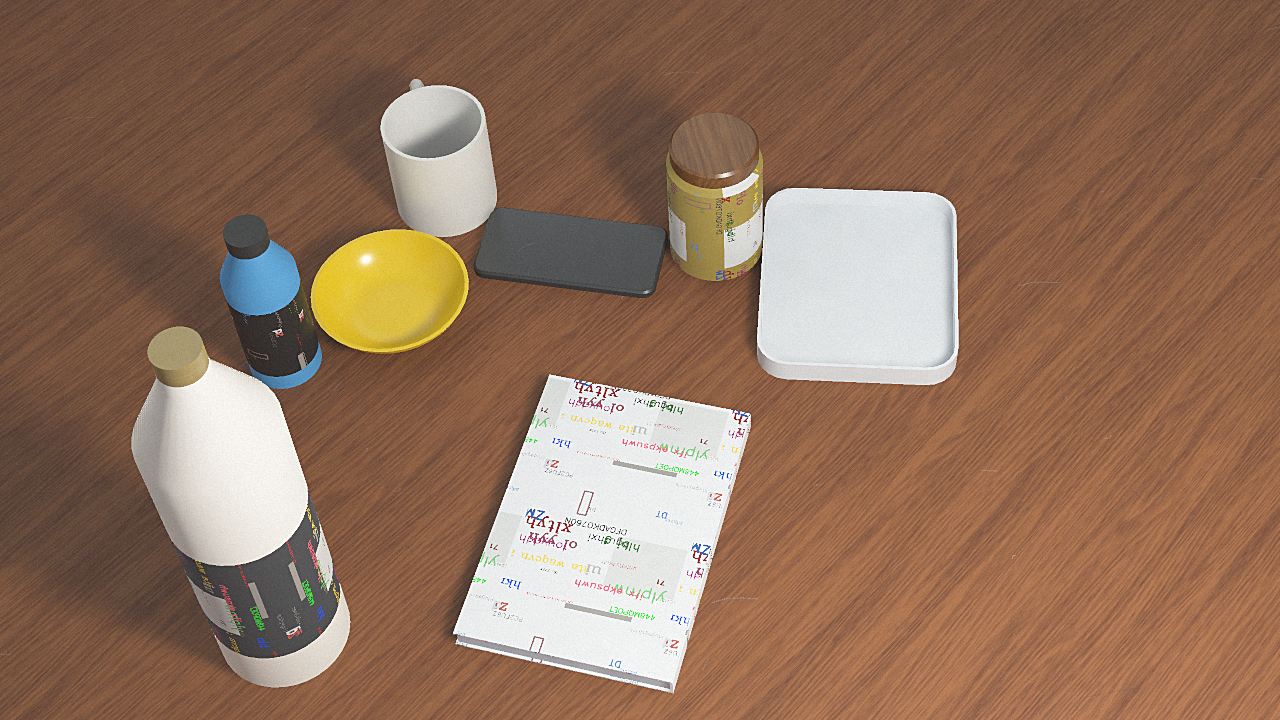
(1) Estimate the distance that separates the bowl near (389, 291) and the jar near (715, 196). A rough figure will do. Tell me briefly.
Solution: 1 ft or so.
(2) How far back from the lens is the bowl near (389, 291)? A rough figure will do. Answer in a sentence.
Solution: It's roughly 5 ft from the lens.
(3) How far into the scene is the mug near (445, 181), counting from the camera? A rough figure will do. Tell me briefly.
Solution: About 5 ft.
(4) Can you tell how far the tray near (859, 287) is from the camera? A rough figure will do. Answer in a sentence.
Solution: That's 5 ft.
